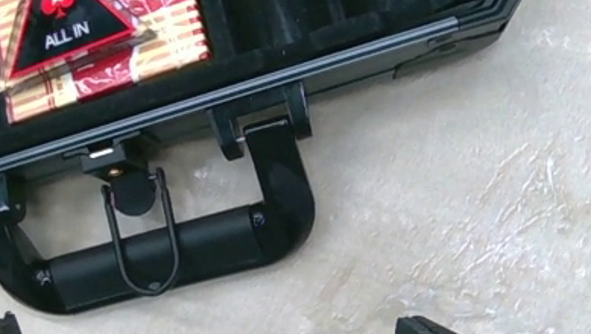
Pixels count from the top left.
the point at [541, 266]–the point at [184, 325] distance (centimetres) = 14.5
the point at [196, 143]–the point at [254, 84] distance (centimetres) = 6.3
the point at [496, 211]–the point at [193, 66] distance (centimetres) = 13.2
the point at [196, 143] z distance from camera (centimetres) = 28.5
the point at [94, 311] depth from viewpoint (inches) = 11.1
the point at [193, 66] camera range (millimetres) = 261
